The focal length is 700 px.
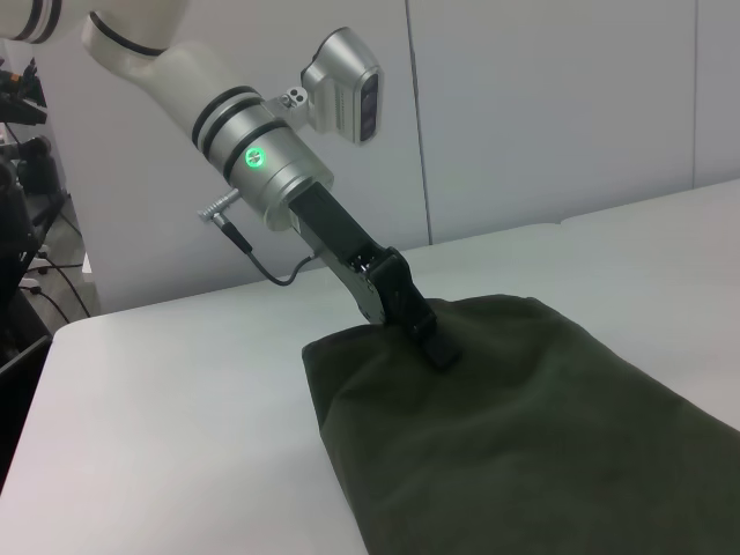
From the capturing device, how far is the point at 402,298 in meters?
0.480

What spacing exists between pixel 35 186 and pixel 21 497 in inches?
57.89

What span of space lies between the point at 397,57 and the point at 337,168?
0.144 metres

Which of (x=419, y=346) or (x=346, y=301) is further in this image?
(x=346, y=301)

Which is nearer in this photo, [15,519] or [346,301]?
[15,519]

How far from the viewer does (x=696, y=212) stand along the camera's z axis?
84.9 cm

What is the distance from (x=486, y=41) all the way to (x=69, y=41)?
0.456 m

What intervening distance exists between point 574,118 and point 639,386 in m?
0.514

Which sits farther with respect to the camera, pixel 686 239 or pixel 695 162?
pixel 695 162

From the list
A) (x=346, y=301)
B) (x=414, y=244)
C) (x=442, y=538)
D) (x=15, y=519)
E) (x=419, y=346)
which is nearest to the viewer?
(x=442, y=538)

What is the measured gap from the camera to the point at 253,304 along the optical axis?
0.740 m

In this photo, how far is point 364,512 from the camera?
37.5cm

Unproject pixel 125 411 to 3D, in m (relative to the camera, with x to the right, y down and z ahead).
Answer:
(-0.195, 0.101, 0.547)

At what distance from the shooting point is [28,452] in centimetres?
50.4

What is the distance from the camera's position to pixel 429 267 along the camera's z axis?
2.534 feet

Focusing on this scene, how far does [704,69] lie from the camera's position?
0.924m

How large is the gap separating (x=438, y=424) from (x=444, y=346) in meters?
0.069

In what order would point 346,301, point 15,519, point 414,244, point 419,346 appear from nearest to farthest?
point 15,519 < point 419,346 < point 346,301 < point 414,244

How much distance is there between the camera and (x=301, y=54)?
2.557 feet

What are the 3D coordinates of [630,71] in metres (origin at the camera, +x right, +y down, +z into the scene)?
(0.321, -0.265, 0.894)

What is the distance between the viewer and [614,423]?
1.405ft

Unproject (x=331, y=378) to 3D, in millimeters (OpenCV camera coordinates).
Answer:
(-33, 72, 512)

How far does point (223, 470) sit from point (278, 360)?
0.158 m
